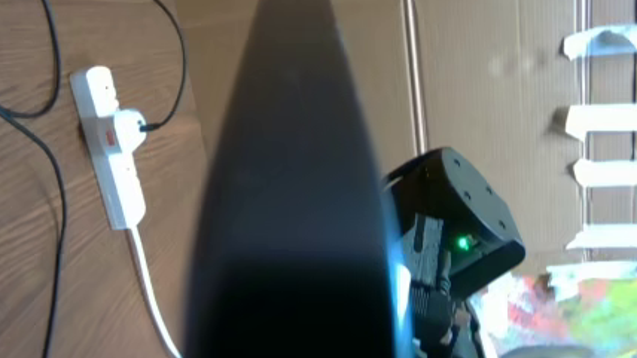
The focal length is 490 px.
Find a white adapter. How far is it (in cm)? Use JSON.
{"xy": [112, 124], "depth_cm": 56.4}
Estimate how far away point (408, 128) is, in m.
0.96
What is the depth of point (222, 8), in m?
0.94
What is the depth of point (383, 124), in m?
0.96
